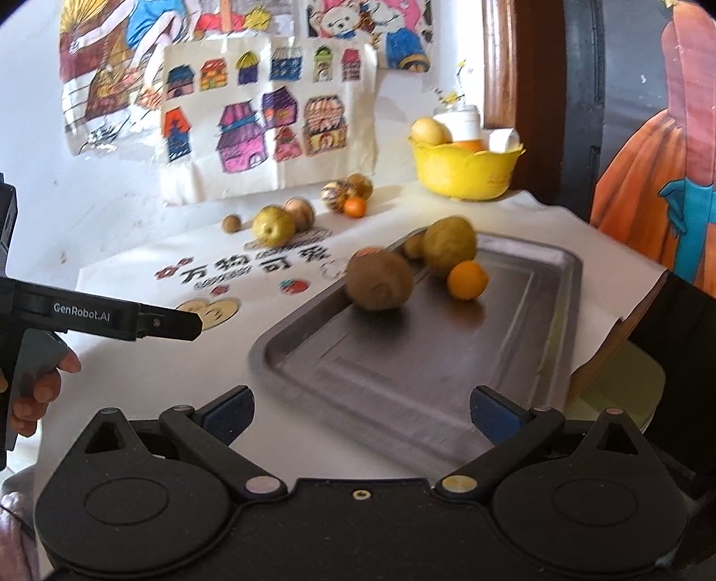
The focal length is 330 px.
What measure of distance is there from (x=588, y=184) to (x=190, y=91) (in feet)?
2.69

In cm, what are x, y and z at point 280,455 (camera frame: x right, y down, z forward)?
(-4.5, 8.2, 17.0)

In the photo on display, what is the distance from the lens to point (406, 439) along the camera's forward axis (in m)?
0.17

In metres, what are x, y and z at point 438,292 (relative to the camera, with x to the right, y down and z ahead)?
(0.071, -0.014, 0.300)

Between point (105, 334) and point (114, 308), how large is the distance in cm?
1.4

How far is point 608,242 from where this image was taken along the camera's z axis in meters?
0.40

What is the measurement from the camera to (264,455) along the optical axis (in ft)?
0.56

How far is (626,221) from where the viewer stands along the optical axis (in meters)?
0.57

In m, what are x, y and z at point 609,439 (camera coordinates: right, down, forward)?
(0.068, 0.036, 0.068)

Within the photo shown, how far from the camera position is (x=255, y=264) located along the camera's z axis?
0.37 metres

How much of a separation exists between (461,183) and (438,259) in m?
0.27

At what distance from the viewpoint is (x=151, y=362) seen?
0.23 metres

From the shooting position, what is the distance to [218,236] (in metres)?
0.44

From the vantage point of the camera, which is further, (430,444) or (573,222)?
(573,222)

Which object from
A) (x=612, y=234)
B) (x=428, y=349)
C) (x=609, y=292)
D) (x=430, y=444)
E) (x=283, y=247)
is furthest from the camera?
(x=612, y=234)

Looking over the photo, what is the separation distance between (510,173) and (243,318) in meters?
0.48

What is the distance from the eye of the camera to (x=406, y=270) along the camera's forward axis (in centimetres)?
26.3

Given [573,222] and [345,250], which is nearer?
[345,250]

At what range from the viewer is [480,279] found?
26.7cm

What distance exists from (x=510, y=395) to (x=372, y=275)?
0.436 feet

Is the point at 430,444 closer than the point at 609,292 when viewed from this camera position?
Yes

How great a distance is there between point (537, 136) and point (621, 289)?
446 mm

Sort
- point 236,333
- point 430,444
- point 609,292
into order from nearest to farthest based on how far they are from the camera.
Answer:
point 430,444, point 236,333, point 609,292
